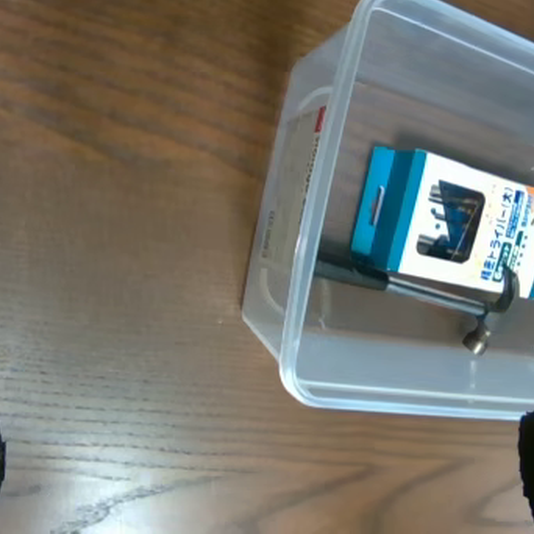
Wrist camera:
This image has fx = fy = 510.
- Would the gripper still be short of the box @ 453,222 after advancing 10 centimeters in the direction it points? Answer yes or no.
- Yes
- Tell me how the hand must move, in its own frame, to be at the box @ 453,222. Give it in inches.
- 4.3 inches right, 2.0 inches down, 8.9 inches forward
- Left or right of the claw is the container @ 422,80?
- Right
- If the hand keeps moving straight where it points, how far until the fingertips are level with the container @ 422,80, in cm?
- About 25.9 centimeters
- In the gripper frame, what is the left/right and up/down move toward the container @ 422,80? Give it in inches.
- 3.5 inches right, 1.2 inches up
